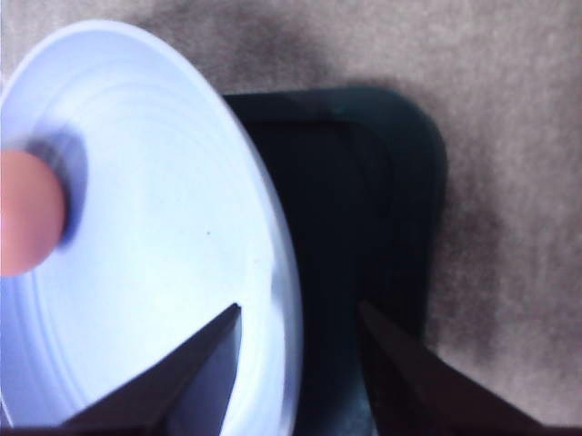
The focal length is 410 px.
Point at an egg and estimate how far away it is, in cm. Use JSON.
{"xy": [33, 213], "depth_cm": 18.3}
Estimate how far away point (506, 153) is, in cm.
10.5
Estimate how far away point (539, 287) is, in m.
0.103
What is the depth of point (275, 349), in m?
0.131
